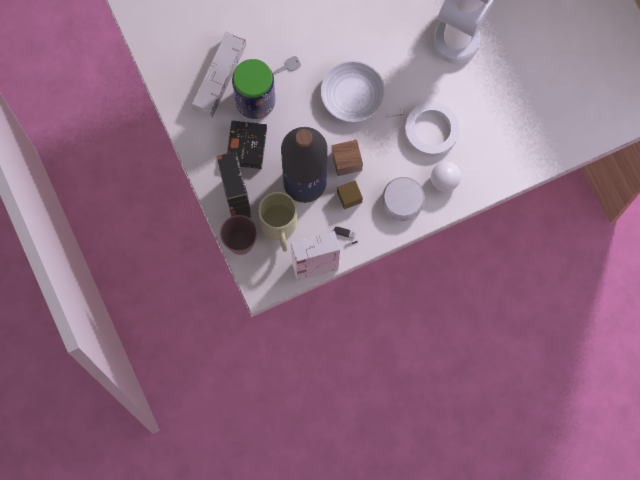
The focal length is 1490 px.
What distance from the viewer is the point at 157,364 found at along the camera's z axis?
3875 millimetres

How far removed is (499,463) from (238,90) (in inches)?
54.80

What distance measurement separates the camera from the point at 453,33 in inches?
117.48

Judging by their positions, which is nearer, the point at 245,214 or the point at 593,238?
the point at 245,214

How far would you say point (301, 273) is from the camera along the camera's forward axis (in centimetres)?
292.0

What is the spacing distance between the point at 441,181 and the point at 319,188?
0.24 metres

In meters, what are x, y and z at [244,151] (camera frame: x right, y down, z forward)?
(-0.152, -0.179, 3.014)

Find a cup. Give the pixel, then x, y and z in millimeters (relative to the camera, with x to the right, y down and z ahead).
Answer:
[239, 234], at (-162, -11, 3000)

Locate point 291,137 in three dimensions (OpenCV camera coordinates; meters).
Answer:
(-0.053, -0.191, 2.775)

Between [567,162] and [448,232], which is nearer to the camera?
[567,162]

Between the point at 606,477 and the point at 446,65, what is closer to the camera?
the point at 446,65

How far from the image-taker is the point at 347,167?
2.98 meters

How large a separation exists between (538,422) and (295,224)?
1178mm

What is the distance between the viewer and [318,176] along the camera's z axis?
2.86m

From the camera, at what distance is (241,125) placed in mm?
3026

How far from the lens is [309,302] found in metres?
3.91

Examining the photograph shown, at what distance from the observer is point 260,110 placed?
3.00 meters

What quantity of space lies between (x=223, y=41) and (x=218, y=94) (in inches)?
4.50
